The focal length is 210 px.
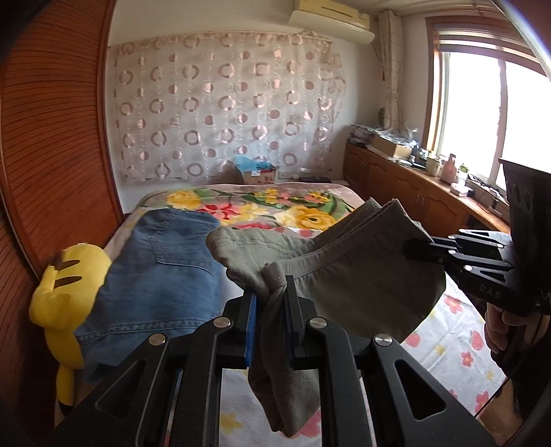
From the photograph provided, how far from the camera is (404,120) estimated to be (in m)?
1.548

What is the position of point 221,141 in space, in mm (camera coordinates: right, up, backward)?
(-434, 794, -1718)

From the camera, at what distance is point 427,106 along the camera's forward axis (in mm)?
1259

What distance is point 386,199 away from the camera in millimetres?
1605

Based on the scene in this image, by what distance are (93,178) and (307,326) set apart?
1.068 m

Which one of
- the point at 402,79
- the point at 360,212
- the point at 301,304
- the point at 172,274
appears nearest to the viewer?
the point at 301,304

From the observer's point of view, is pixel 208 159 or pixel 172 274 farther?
pixel 208 159

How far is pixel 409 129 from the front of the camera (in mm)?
1506

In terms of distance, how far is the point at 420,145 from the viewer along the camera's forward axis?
1.463m

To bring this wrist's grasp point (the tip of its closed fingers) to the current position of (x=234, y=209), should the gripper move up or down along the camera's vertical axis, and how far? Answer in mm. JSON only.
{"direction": "up", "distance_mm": 153}

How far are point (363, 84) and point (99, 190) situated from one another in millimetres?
2372

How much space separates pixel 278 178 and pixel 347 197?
83.7cm

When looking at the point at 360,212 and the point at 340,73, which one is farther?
the point at 340,73

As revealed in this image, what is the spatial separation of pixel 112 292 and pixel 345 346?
25.1 centimetres

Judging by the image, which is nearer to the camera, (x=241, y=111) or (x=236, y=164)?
(x=241, y=111)

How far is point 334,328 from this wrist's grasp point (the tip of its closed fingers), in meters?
0.065

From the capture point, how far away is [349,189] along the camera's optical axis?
1.440 metres

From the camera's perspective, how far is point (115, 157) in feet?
4.910

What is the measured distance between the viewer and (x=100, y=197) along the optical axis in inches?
30.19

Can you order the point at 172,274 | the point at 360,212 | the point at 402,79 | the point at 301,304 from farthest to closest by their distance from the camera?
1. the point at 402,79
2. the point at 172,274
3. the point at 360,212
4. the point at 301,304

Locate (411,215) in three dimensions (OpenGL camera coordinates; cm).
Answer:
(105.5, 12.7, -136.4)

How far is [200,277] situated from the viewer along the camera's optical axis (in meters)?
0.236

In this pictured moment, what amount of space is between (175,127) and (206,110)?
0.299m

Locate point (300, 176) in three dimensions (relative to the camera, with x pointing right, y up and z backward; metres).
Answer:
(0.278, 0.549, -2.025)

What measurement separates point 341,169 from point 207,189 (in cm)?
150.9

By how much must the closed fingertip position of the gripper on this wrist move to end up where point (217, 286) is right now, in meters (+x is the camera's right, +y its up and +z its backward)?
(-0.066, -0.031, -0.118)

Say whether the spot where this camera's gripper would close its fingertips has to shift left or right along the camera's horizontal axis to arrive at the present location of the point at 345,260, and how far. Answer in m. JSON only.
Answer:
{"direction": "right", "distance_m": 0.054}
